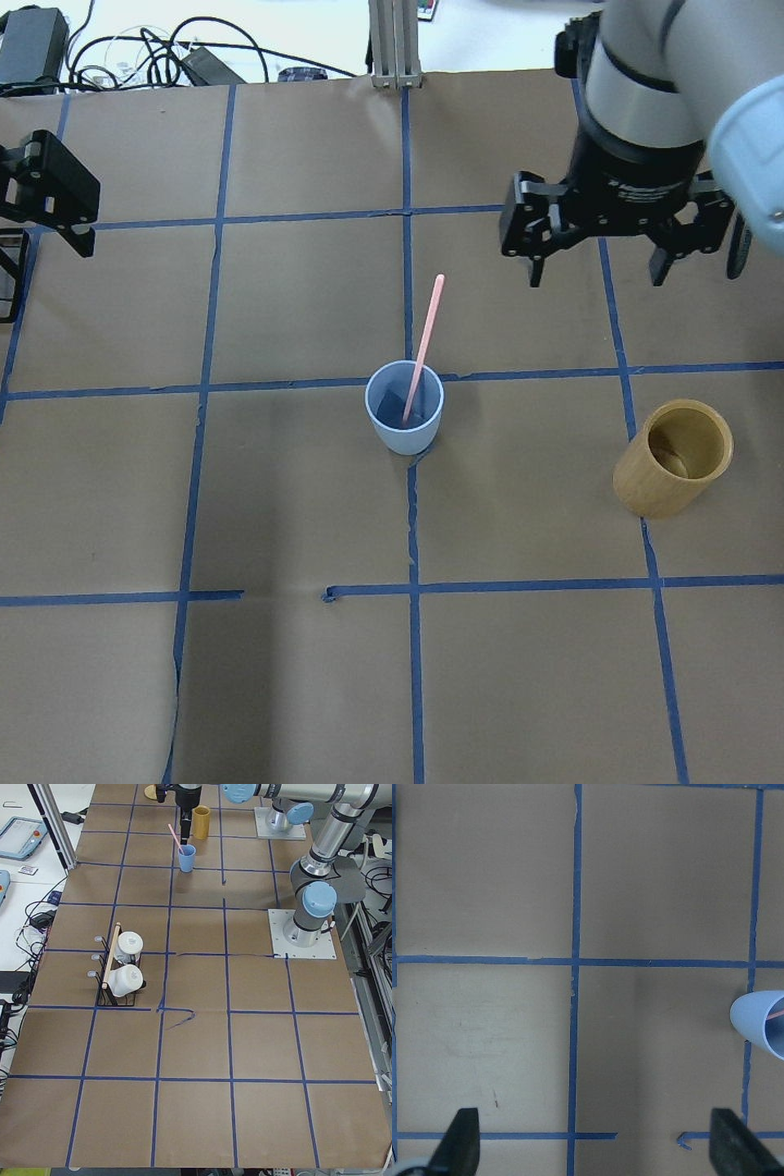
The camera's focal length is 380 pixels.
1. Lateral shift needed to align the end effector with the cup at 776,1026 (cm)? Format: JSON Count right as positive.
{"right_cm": 27}
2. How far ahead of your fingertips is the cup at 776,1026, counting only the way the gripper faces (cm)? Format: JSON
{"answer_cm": 34}
